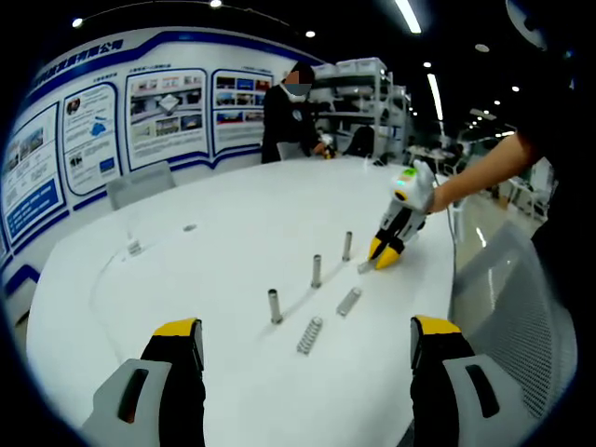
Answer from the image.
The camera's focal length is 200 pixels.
1. Camera-to-point at x=294, y=103 range in centimeters?
133
2. Camera-to-point at x=440, y=149 range in centimeters?
374
3. Camera-to-point at x=220, y=223 range in centimeters?
51
4. Camera-to-point at x=167, y=103 range in centimeters?
137
5. Camera-to-point at x=379, y=194 range in centimeters?
74
6. Camera-to-point at x=252, y=272 range in centimeters?
34
7. Judge whether the point at x=358, y=154 lies more than 500 centimetres away from the camera.
No.
8. Can you measure the point at x=358, y=154 to the point at x=220, y=223 in centimeters?
209
